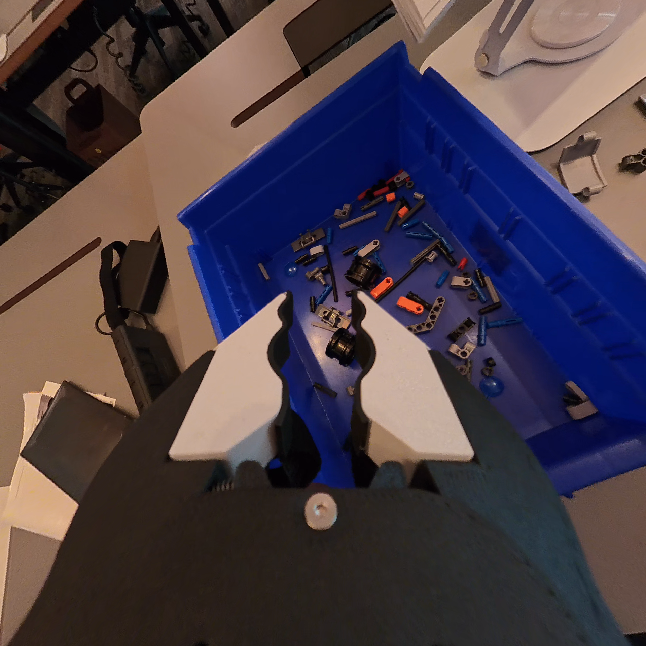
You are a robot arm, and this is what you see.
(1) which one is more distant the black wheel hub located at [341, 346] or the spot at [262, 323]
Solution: black wheel hub located at [341, 346]
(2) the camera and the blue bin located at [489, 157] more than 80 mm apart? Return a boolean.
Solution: true
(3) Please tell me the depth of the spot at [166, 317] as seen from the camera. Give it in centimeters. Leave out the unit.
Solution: 38.7
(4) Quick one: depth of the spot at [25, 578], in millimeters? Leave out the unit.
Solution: 386
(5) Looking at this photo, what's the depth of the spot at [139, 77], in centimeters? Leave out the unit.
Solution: 189.0
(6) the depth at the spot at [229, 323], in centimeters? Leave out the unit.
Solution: 20.4
